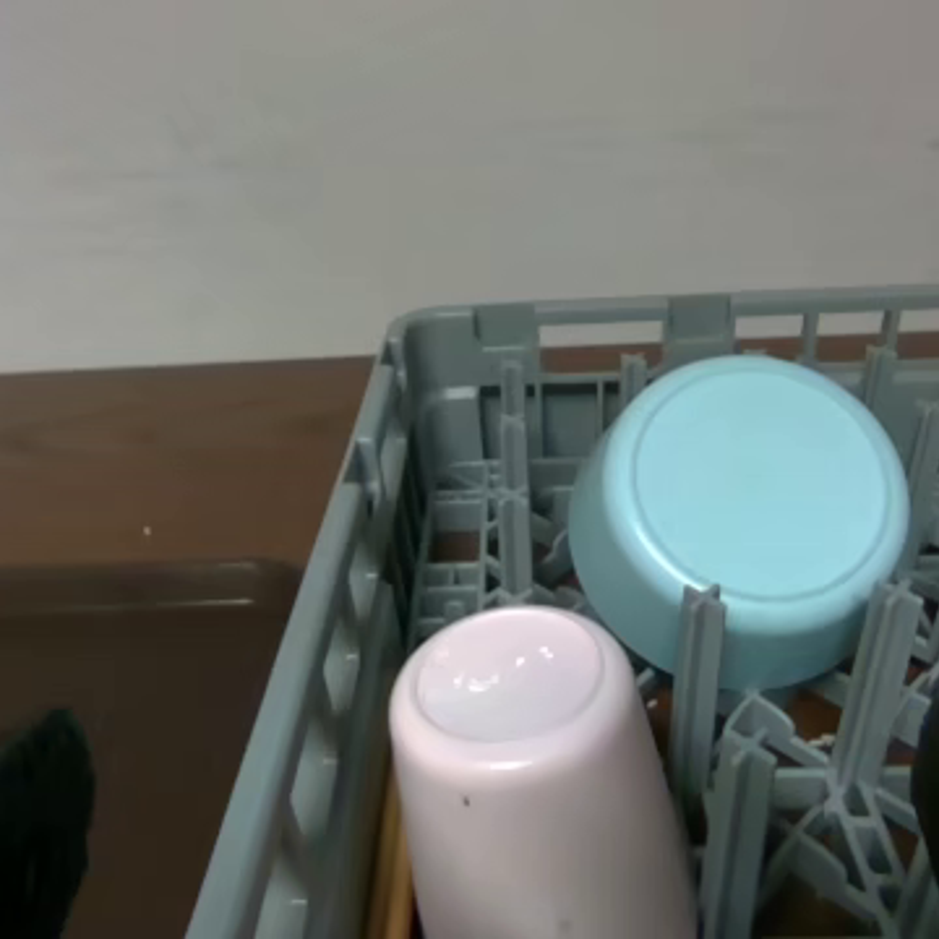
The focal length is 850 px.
### The gripper must shift which way to line up with the light blue cup at pixel (742, 483), left or right?
right

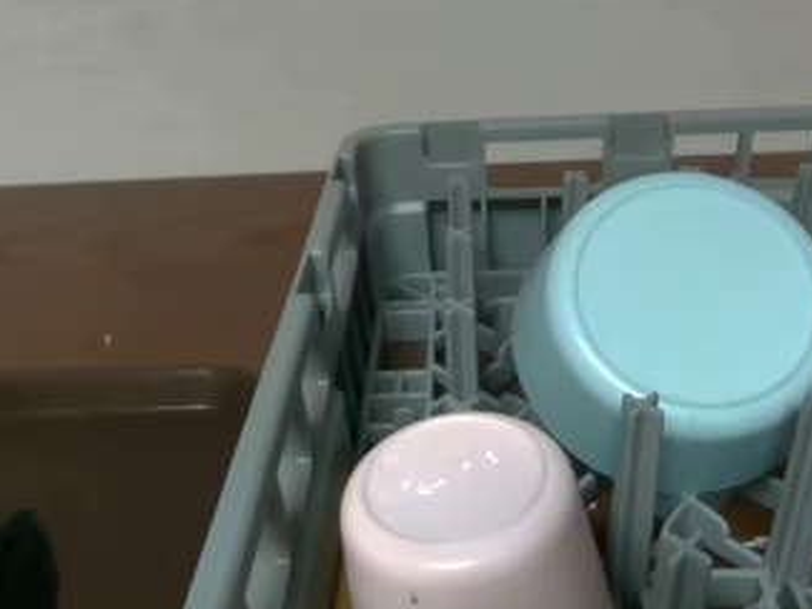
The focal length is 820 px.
### The gripper must shift which way to line up with the light blue cup at pixel (680, 301), left or right?
right

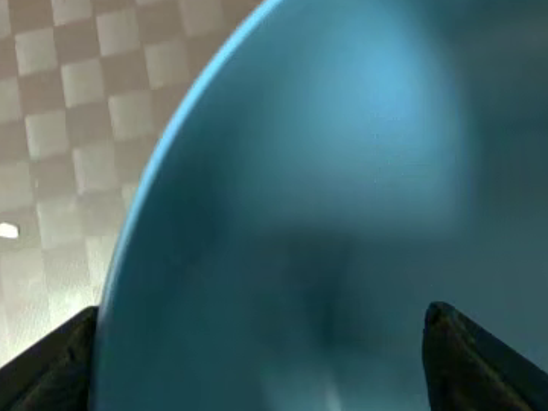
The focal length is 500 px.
### The gripper must shift which way to line up with the light blue cup, left or right?
right

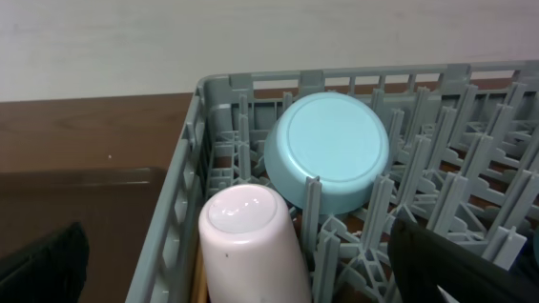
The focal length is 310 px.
### The gripper must shift which way to line up with the light blue cup, left or right?
right

